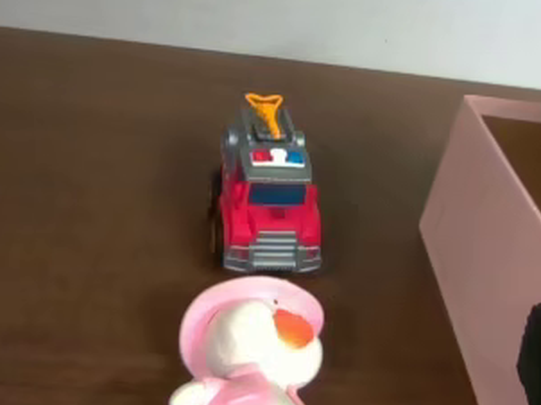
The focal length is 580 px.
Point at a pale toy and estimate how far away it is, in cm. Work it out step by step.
Position in the image: (255, 318)
Opposite edges: (185, 364), (319, 364)
Size in pixels = 319 - 185 = 134 px
True size ≈ 5.9 cm
Distance from the camera = focal length * true size / size in pixels = 580 * 5.9 / 134 = 25.5 cm
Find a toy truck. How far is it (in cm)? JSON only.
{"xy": [262, 205], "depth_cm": 31.8}
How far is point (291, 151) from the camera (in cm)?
32.4
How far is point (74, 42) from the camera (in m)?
0.612
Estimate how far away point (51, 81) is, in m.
0.530
